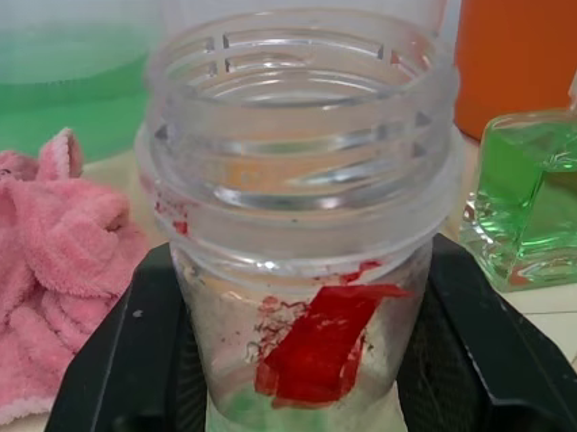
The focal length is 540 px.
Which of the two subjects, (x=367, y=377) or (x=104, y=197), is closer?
(x=367, y=377)

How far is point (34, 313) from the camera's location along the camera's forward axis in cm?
24.8

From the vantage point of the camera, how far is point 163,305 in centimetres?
6.6

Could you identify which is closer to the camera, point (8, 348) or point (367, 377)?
point (367, 377)

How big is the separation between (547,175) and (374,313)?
242 mm

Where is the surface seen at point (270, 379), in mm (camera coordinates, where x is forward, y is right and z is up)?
(65, -2, -20)

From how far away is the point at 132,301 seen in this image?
0.067 m

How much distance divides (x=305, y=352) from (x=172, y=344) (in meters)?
0.015

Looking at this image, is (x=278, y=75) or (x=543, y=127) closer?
(x=278, y=75)

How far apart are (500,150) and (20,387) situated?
10.33 inches

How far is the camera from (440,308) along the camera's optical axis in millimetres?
68

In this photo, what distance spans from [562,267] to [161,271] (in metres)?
0.291

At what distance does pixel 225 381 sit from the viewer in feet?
0.230

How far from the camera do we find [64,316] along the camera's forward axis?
0.813 ft

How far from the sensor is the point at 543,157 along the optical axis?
27.9cm

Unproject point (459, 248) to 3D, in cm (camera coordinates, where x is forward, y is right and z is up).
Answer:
(7.7, 2.4, -0.4)

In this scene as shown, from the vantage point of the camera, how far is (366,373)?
0.068m

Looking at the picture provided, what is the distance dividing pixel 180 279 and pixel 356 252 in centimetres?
2.3

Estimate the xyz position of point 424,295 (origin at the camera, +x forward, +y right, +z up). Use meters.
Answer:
(0.072, 0.017, -0.010)

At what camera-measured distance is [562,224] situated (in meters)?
0.291
